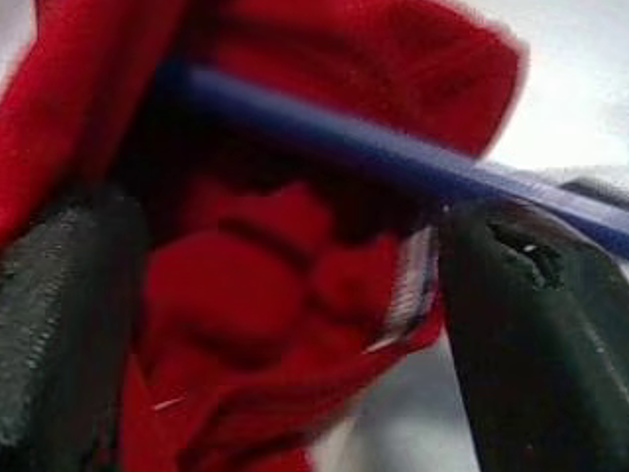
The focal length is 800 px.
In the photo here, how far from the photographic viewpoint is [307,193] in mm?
121

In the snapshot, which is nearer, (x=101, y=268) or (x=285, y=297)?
(x=101, y=268)

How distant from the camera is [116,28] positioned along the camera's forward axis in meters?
0.091

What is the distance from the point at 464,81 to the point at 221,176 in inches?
1.86

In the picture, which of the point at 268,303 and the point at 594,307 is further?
the point at 268,303

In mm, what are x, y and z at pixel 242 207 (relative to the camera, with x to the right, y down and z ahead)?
(-11, -4, 118)

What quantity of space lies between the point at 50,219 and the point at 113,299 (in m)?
0.012

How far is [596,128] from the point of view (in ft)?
0.772

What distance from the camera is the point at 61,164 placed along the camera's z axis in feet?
0.290

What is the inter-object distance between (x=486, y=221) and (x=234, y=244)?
41 mm

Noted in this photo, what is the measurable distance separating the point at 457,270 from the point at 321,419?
0.042 meters

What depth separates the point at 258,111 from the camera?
114mm

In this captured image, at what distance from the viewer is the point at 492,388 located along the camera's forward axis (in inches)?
3.37

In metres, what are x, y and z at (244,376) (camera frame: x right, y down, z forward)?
(-0.010, 0.020, 0.116)

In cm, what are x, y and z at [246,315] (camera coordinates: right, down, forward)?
(-1.0, 1.1, 11.6)

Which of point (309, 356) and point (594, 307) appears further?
point (309, 356)

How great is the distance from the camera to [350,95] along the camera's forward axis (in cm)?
12.3

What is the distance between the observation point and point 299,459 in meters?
0.124

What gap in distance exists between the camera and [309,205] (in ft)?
0.396

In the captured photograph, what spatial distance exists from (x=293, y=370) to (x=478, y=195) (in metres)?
0.037
